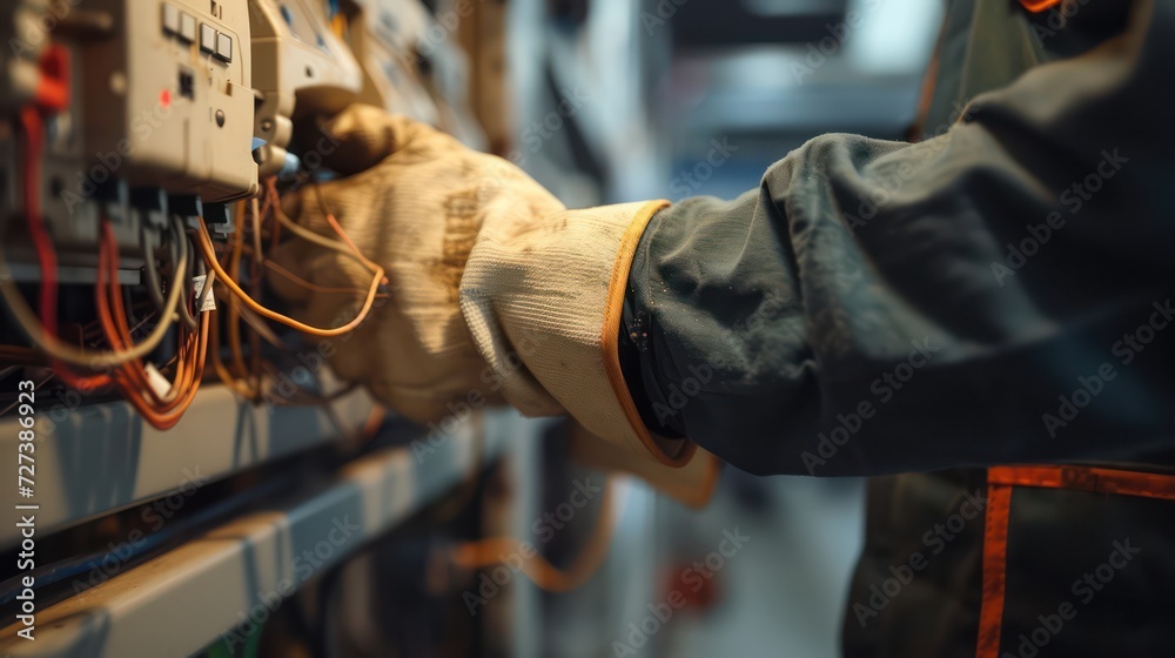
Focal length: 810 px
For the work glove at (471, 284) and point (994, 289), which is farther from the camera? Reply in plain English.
Of the work glove at (471, 284) and point (994, 289), the more distant from the viewpoint is the work glove at (471, 284).

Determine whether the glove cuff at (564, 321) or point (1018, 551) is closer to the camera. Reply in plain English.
Of the glove cuff at (564, 321) and point (1018, 551), the lower depth value goes to the glove cuff at (564, 321).

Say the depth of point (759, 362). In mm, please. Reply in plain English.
Looking through the camera, point (759, 362) is about 305 mm away.

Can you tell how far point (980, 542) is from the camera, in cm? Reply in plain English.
In camera coordinates, point (980, 542) has a depth of 41.8 cm.

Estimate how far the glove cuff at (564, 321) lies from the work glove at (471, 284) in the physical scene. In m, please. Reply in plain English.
The estimated distance from the glove cuff at (564, 321) to the work glove at (471, 284) is 0.048 m.

